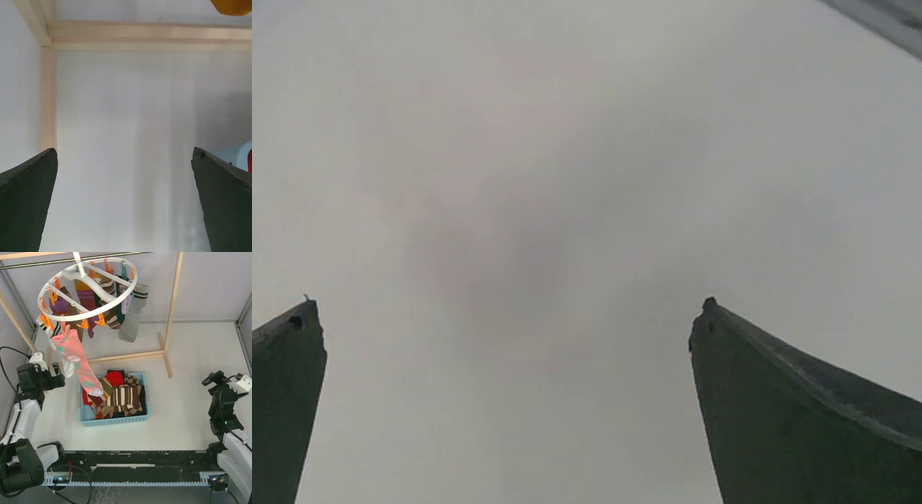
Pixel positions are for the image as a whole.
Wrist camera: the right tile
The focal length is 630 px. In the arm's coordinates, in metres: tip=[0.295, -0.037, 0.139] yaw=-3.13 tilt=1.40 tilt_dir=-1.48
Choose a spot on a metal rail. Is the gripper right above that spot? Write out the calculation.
Metal rail: pixel (915, 30)
Spot straight below the gripper: (636, 429)
Error right in the image ≈ 0.149 m
Error up in the image ≈ 0.175 m
Image right, in the arm's axes = (cos(yaw), sin(yaw)) = (cos(-3.13), sin(-3.13)) = (-1.000, -0.012)
Image up, in the arm's axes = (-sin(yaw), cos(yaw)) = (0.012, -1.000)
Move = error right * image right + error up * image up = 0.149 * (-1.000, -0.012) + 0.175 * (0.012, -1.000) = (-0.147, -0.177) m
Goal = tip + move = (0.295, -0.037) + (-0.147, -0.177) = (0.148, -0.214) m
Distance to move = sqrt((-0.147)^2 + (-0.177)^2) = 0.230 m
Lined up (within 0.02 m)? 0.230 >= 0.02, so no
